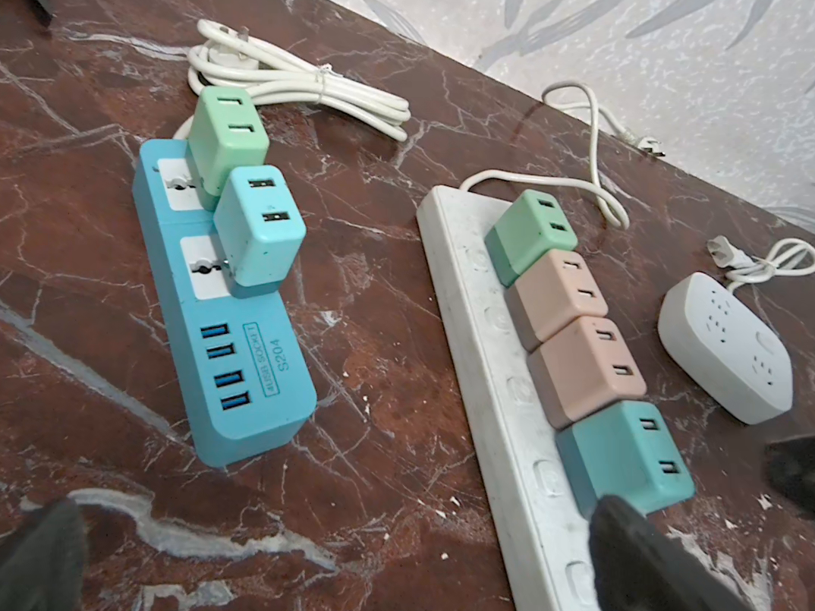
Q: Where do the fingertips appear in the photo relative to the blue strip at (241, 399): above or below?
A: Below.
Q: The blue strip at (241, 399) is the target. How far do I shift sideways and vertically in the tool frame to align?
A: 0.038 metres to the left / 0.067 metres down.
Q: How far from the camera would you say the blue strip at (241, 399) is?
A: 0.217 metres.
